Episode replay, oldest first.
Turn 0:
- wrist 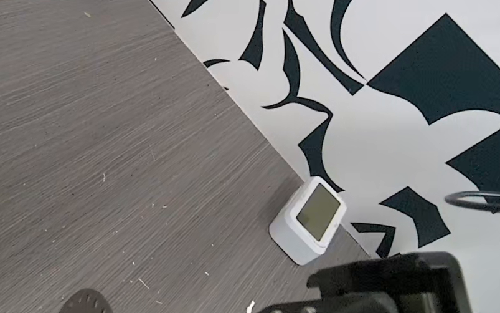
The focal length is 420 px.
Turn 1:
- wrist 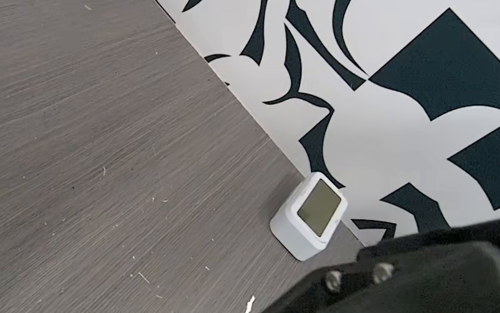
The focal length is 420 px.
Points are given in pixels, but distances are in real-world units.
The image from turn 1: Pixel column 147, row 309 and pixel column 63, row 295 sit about 10 cm from each other.
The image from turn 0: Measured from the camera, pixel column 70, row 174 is 48 cm away.
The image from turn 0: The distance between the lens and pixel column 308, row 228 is 63 cm.
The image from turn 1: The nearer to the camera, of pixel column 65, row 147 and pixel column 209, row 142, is pixel column 65, row 147.
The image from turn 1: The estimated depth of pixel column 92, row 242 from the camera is 44 cm.
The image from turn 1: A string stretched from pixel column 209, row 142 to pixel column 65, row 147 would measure 24 cm.
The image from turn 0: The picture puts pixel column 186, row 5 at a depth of 83 cm.
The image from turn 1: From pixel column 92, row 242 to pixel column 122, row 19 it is 40 cm.
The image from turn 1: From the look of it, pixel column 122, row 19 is 70 cm from the camera.
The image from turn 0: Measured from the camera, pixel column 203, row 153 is 65 cm away.
